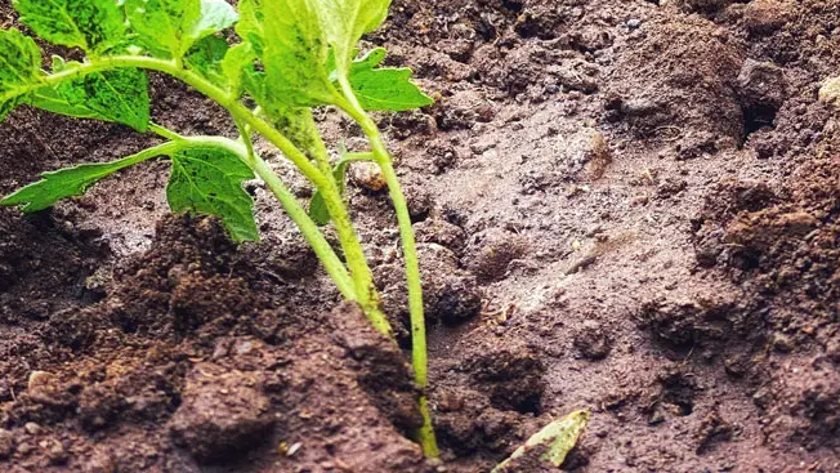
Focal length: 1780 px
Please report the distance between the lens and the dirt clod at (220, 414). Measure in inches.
The camera is 18.6in from the dirt clod at (220, 414).
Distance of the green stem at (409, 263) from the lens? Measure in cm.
The camera is 50.7cm from the green stem at (409, 263).
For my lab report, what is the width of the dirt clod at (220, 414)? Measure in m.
About 0.028m across.
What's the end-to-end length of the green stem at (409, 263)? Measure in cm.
Maybe 11.0cm.
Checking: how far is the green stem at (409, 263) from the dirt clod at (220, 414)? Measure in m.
Roughly 0.072m.
